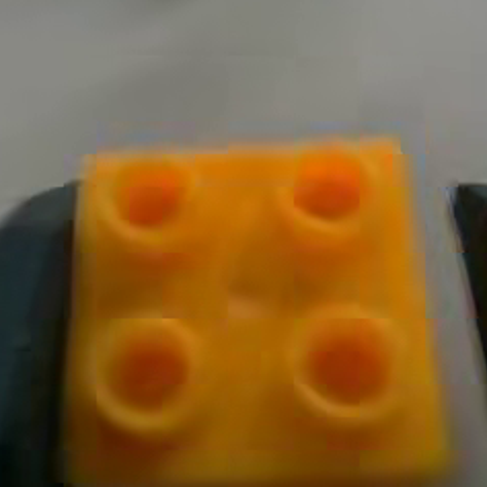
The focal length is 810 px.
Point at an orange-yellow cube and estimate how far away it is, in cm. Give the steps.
Position in the image: (245, 325)
Endpoints: (67, 352), (429, 335)
Apparent size = sqrt((429 - 67)^2 + (352 - 335)^2) = 362 px
Physical size: about 3.5 cm
Distance from the camera = focal length * physical size / apparent size = 810 * 3.5 / 362 = 7.8 cm
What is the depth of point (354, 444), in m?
0.074
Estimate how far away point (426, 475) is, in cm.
7.4
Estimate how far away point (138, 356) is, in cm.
7.7
